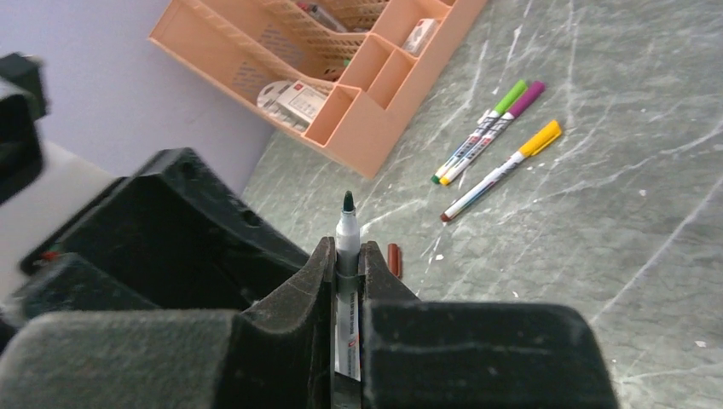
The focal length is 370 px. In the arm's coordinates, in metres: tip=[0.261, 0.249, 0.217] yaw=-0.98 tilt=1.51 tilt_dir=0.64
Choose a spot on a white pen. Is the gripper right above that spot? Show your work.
White pen: at (347, 228)
Where the gripper would land: (540, 349)
Gap right in the picture: about 0.015 m, after correcting for the viewing angle (in raw pixels, the point is left of the landing spot)
Gap up in the picture: about -0.006 m, after correcting for the viewing angle (in raw pixels, the point is above the landing spot)
Picture right, in the arm's axes = (cos(yaw), sin(yaw)) = (cos(-0.98), sin(-0.98)) = (0.557, -0.830)
Picture up, in the arm's axes = (-sin(yaw), cos(yaw)) = (0.830, 0.557)
Move = gap right * picture right + gap up * picture up = 0.015 * (0.557, -0.830) + (-0.006) * (0.830, 0.557) = (0.003, -0.016) m
Target = tip + move = (0.261, 0.249) + (0.003, -0.016) = (0.264, 0.233) m
Distance to move = sqrt(0.003^2 + (-0.016)^2) = 0.016 m
Lined up (within 0.02 m)? 0.016 < 0.02, so yes
